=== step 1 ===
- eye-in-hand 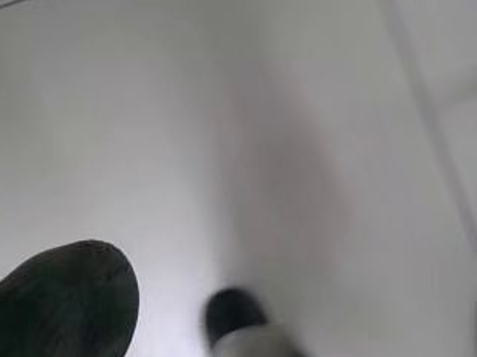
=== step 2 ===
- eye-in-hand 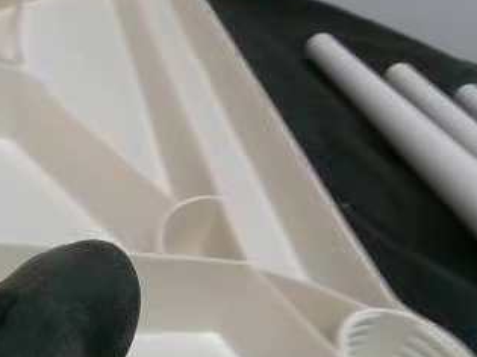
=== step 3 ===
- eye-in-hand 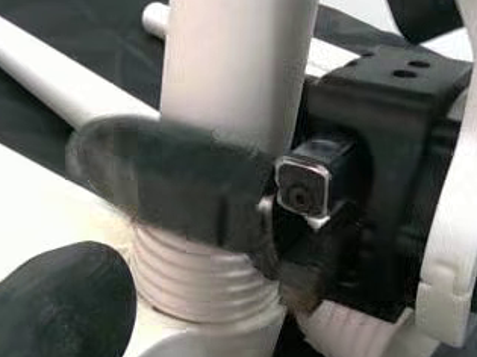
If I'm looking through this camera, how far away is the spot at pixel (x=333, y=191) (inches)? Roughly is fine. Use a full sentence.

Seen from the camera, the spot at pixel (x=333, y=191) lies at a depth of 5 inches.

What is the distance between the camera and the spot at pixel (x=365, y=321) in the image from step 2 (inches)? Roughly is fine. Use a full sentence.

Measured from the camera, the spot at pixel (x=365, y=321) in the image from step 2 is 7 inches away.

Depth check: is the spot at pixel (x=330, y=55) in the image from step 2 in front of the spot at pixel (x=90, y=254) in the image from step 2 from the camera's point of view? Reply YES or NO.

NO.

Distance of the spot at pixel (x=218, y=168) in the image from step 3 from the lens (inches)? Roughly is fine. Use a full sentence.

The distance from the camera to the spot at pixel (x=218, y=168) in the image from step 3 comes out to 5 inches.

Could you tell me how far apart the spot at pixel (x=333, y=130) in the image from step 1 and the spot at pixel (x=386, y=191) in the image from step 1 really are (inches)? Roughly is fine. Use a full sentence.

The actual distance between the spot at pixel (x=333, y=130) in the image from step 1 and the spot at pixel (x=386, y=191) in the image from step 1 is close to 3 inches.

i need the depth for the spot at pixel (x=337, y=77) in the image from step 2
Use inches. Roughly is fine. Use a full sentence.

Judging by eye, the spot at pixel (x=337, y=77) in the image from step 2 is 18 inches from the camera.

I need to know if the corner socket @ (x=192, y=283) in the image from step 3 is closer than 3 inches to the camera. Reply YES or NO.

NO.

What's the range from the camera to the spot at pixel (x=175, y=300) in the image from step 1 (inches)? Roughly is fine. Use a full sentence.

The z-distance from the camera to the spot at pixel (x=175, y=300) in the image from step 1 is 24 inches.

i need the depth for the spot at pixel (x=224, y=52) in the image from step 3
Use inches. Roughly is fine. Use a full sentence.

The camera depth at the spot at pixel (x=224, y=52) in the image from step 3 is 6 inches.

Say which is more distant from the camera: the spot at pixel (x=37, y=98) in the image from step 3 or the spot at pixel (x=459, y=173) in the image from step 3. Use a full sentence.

In terms of distance to the camera, between the spot at pixel (x=37, y=98) in the image from step 3 and the spot at pixel (x=459, y=173) in the image from step 3 the larger belongs to the spot at pixel (x=37, y=98) in the image from step 3.

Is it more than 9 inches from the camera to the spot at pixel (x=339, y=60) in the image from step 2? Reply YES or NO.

YES.

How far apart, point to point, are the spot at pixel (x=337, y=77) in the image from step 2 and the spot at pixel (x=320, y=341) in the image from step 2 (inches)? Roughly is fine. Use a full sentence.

A string stretched from the spot at pixel (x=337, y=77) in the image from step 2 to the spot at pixel (x=320, y=341) in the image from step 2 would measure 12 inches.

